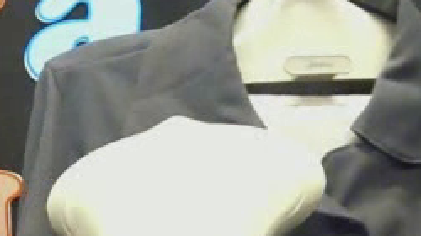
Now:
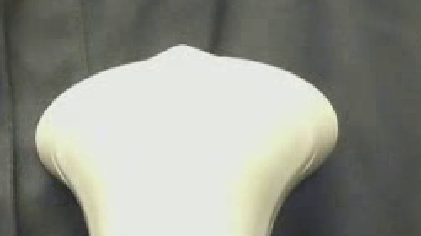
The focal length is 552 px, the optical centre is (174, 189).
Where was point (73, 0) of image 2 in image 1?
out of view
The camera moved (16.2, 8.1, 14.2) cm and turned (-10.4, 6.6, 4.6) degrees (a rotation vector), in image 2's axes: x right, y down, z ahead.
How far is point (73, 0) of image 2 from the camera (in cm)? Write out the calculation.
Match in image 1: out of view, so can't triangulate
Depth ≈ 22.0 cm
